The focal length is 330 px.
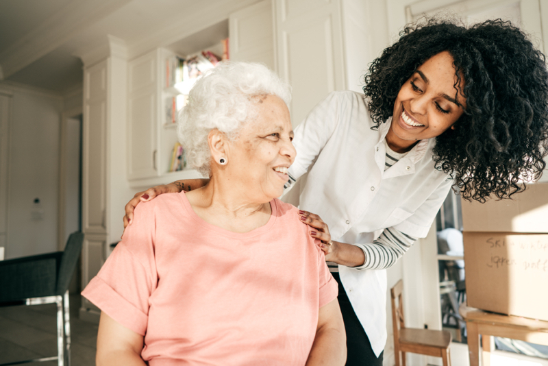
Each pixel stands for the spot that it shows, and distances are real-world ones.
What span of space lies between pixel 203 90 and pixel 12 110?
5574mm

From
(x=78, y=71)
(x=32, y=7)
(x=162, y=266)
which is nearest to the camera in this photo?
(x=162, y=266)

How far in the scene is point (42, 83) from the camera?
5117 mm

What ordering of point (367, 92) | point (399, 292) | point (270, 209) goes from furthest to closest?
point (399, 292), point (367, 92), point (270, 209)

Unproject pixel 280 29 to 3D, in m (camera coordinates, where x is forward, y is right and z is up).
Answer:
(2.48, 0.05, 1.14)

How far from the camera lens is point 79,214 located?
5.67m

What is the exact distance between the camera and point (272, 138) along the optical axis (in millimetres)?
942

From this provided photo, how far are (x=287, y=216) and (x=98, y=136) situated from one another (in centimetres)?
376

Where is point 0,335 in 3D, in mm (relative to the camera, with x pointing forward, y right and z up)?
(3363, -2770, -1543)

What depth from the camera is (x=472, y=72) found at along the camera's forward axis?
970 mm

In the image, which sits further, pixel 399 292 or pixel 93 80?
pixel 93 80

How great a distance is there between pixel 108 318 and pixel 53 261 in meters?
1.96

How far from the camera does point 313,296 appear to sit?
3.13ft

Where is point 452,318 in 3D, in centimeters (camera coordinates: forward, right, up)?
(249, 134, -101)

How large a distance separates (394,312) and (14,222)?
551cm

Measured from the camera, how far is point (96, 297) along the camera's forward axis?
74 centimetres

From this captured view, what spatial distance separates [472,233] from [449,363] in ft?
2.62

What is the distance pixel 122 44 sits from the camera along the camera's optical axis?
390 cm

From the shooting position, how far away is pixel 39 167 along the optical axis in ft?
17.4

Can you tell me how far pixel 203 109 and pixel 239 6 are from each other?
2.43 metres

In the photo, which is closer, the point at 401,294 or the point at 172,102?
the point at 401,294

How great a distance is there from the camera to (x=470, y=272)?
191 centimetres

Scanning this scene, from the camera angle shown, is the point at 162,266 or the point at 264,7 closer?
the point at 162,266
